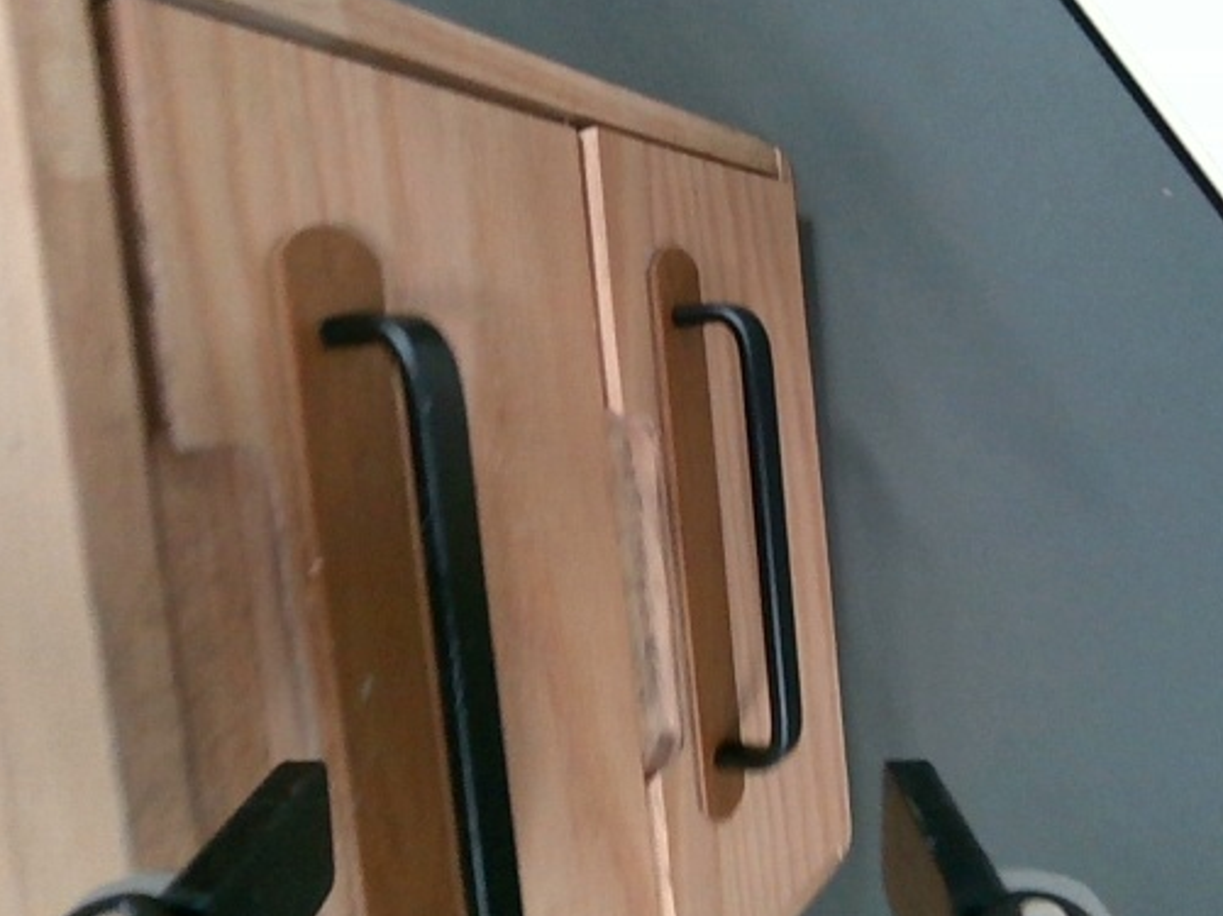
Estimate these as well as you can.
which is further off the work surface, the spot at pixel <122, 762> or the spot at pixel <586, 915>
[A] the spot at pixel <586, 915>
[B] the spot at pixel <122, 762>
[B]
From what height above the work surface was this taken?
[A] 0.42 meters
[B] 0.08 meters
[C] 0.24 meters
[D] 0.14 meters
[A]
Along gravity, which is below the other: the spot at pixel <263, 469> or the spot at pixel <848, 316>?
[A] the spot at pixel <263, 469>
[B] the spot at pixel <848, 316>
[B]
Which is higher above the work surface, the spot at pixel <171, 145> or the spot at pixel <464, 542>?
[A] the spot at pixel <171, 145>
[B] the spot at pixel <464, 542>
[A]
